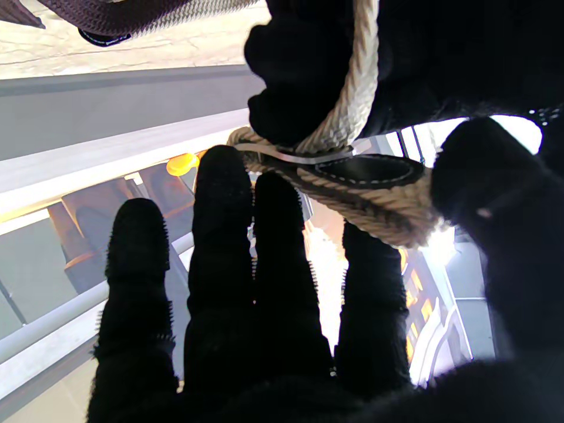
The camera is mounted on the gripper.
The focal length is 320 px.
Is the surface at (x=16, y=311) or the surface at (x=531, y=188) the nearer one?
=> The surface at (x=531, y=188).
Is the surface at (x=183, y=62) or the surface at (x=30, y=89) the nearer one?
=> The surface at (x=30, y=89).
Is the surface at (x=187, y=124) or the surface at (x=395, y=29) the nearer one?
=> The surface at (x=395, y=29).
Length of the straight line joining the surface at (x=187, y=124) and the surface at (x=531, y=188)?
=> I get 49.7 cm.
